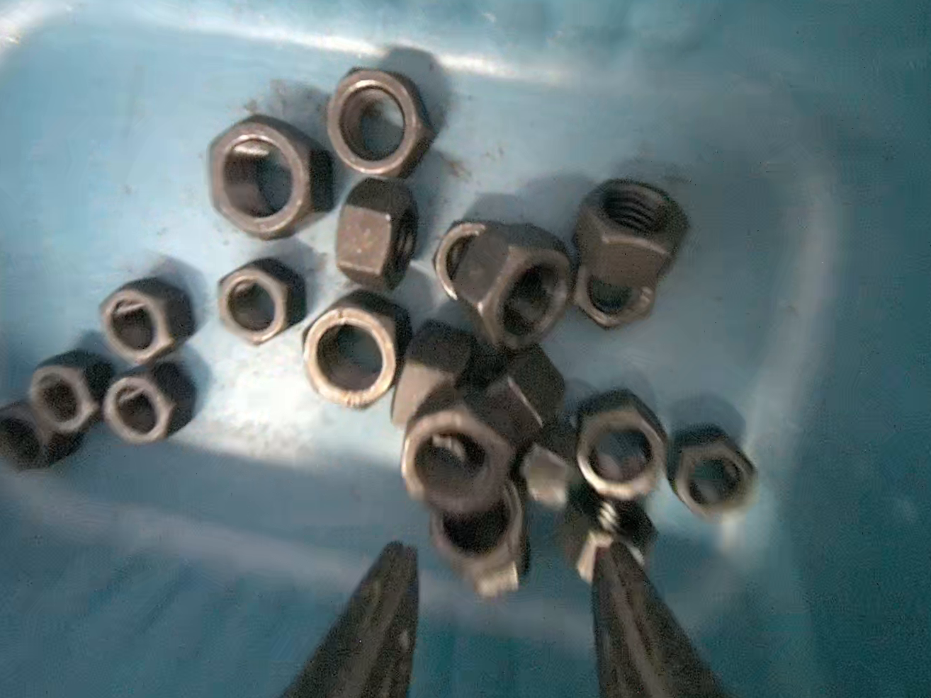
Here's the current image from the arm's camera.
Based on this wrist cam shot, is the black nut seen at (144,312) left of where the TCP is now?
Yes

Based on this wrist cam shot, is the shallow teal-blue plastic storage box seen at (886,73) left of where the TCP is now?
No

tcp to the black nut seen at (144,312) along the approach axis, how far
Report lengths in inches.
Around 1.8 inches to go.

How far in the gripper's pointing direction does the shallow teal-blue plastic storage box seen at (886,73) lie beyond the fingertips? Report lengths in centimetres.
Around 2.5 centimetres to go.

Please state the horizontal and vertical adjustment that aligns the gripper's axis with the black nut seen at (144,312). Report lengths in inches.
It's 3.7 inches left and 1.2 inches up.

